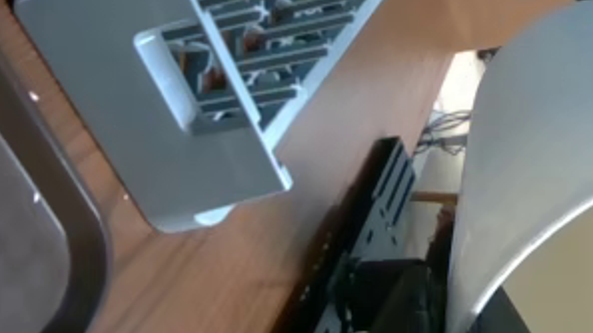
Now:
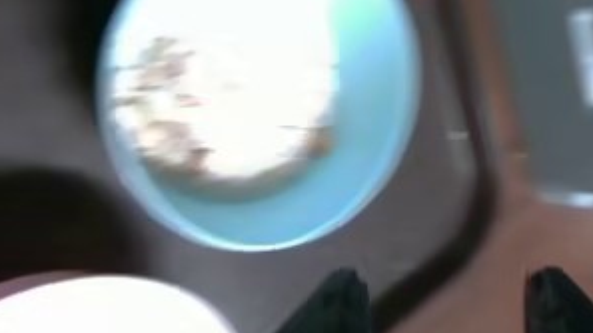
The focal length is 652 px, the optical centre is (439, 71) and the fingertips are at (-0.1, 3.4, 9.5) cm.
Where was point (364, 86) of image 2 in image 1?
out of view
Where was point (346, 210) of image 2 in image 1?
out of view
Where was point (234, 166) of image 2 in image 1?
out of view
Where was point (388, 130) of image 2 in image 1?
out of view
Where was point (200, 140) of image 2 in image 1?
out of view
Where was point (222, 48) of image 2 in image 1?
out of view
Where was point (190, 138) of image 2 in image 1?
out of view
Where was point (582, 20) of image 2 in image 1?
[145, 44]
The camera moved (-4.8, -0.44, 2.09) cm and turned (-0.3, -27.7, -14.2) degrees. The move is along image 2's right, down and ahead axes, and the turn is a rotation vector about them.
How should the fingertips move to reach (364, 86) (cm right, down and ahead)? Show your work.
Match in image 1: out of view, so can't triangulate
Estimated depth ~ 27.9 cm
Right of the camera = (x - centre x) * depth / focal length = (364 - 439) * 27.9 / 652 = -3.2 cm
Down from the camera = (y - centre y) * depth / focal length = (86 - 71) * 27.9 / 652 = 0.6 cm
From the fingertips = (right, down, depth) - fingertips = (-3.2, 0.6, 27.9) - (-0.1, 3.4, 9.5) = (-3.1, -2.8, 18.4) cm
Between the fingers? no
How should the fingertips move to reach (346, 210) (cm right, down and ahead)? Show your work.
Match in image 1: out of view, so can't triangulate
Estimated depth ~ 25.2 cm
Right of the camera = (x - centre x) * depth / focal length = (346 - 439) * 25.2 / 652 = -3.6 cm
Down from the camera = (y - centre y) * depth / focal length = (210 - 71) * 25.2 / 652 = 5.4 cm
From the fingertips = (right, down, depth) - fingertips = (-3.6, 5.4, 25.2) - (-0.1, 3.4, 9.5) = (-3.5, 2.0, 15.7) cm
Between the fingers? no
